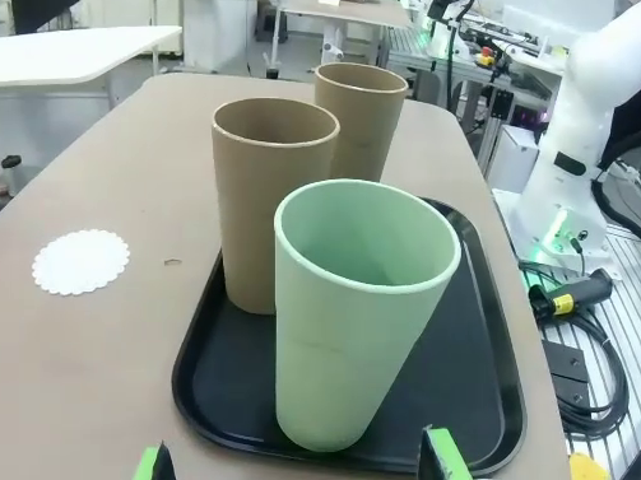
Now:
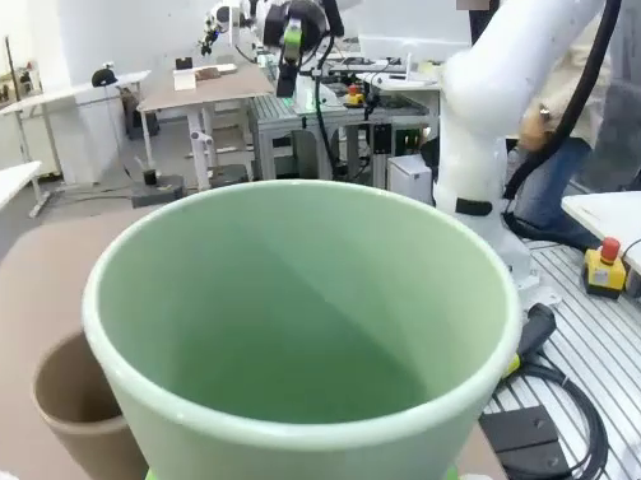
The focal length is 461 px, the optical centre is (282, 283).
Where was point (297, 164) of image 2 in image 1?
hidden
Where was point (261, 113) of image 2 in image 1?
[395, 45]
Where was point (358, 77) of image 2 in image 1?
[494, 42]
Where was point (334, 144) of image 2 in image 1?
[455, 97]
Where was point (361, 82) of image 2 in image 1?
[495, 47]
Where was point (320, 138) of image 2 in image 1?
[444, 85]
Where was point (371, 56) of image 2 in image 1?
[510, 28]
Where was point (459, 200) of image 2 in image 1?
[559, 154]
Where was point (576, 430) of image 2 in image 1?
[603, 383]
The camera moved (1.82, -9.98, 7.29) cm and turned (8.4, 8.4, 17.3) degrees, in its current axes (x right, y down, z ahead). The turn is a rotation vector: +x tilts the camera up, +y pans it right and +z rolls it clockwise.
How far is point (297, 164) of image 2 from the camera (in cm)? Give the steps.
Same point in image 1: hidden, so can't triangulate
Depth by eye: about 260.0 cm
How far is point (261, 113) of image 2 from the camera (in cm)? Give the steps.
Same point in image 1: (395, 45)
Lens distortion: too large to triangulate
Depth by eye: about 206.8 cm
